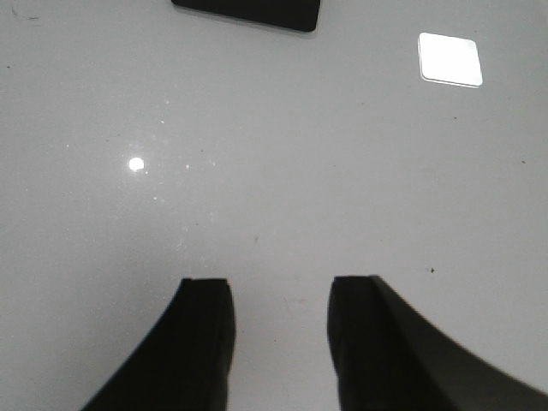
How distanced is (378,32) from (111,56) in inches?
11.56

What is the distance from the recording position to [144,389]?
0.243 feet

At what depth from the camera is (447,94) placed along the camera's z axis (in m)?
0.452

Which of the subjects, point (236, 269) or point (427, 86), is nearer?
point (236, 269)

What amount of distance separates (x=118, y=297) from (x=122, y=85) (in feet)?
0.683

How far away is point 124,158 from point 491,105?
1.239 ft

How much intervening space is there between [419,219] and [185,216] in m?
0.206

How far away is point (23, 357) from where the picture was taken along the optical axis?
11.53 inches

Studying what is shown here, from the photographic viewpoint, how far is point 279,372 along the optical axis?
0.306 metres

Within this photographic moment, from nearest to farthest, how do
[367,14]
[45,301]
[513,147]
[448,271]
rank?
1. [45,301]
2. [448,271]
3. [513,147]
4. [367,14]

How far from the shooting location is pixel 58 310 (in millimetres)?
309

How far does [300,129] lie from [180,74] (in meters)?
0.133

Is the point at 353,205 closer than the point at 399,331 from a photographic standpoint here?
No

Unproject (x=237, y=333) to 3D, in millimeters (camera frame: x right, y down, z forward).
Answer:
(-25, 103, 315)

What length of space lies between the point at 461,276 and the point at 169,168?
266mm

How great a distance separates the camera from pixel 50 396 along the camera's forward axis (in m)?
0.284

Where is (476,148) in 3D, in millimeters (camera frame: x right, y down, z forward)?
(204, -47, 422)

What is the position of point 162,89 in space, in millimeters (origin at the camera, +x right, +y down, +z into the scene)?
(-107, -104, 415)

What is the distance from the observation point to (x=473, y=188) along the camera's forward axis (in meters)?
0.399

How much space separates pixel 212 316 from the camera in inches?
3.73

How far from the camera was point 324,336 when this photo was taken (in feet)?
1.052

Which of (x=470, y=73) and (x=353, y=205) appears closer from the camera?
(x=353, y=205)

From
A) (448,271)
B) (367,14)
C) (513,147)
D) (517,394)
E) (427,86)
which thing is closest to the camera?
(517,394)
